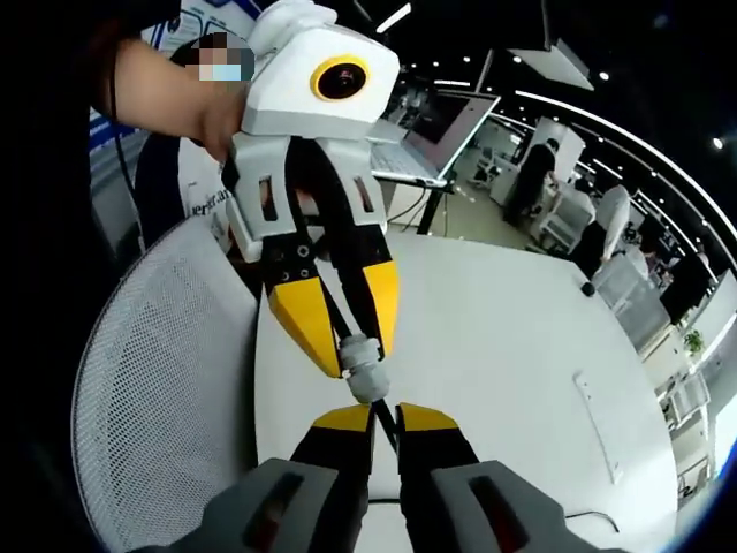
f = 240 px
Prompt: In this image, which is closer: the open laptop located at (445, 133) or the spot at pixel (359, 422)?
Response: the spot at pixel (359, 422)

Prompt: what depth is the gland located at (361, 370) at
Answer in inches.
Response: 4.1 in

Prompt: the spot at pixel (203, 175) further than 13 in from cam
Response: yes

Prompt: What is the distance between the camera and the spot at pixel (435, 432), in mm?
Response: 74 mm

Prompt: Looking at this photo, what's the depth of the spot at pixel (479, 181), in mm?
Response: 3820 mm

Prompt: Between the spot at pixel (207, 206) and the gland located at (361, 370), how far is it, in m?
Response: 0.641 m

